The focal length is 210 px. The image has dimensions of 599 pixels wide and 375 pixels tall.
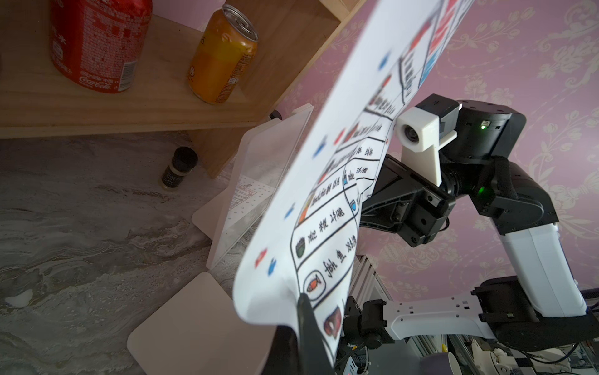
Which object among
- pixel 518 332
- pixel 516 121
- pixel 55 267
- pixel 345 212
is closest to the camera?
pixel 345 212

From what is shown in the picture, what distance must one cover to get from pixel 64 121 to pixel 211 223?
0.310 metres

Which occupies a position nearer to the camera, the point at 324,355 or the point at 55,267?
the point at 324,355

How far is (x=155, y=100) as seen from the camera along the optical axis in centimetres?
27.0

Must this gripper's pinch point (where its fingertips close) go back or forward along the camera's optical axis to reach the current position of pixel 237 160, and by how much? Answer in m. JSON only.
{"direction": "forward", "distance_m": 0.171}

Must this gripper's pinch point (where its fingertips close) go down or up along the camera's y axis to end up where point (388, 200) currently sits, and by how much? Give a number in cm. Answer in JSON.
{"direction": "up", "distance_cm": 3.3}

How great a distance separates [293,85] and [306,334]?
1.155ft

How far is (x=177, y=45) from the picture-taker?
34.4 centimetres

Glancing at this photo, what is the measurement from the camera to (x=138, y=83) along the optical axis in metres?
0.264

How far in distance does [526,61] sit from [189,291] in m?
0.901

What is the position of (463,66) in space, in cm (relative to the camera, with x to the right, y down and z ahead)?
(45.7, -30.2, 57.5)

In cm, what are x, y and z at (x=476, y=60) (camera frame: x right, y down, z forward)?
(47.9, -30.9, 55.8)

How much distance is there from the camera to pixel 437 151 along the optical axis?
206mm

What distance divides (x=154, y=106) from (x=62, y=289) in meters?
0.269

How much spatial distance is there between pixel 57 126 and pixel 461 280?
99.7 cm

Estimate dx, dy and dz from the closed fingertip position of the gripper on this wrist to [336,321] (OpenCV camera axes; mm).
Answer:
(20, 13, 10)

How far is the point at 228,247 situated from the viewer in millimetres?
463

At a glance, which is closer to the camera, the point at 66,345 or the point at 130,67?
the point at 130,67

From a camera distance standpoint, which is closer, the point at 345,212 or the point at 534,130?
the point at 345,212

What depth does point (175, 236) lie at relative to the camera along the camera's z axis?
1.360 feet

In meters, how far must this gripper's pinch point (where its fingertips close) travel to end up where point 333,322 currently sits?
0.023

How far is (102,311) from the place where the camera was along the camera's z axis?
30.3 centimetres

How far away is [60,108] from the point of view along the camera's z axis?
197 mm

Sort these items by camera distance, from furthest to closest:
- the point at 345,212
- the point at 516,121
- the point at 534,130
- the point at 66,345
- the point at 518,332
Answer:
1. the point at 534,130
2. the point at 518,332
3. the point at 66,345
4. the point at 516,121
5. the point at 345,212

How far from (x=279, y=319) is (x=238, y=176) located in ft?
0.723

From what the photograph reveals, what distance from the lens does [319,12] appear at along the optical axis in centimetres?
30.0

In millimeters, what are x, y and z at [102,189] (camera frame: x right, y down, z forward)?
(-343, 8, 369)
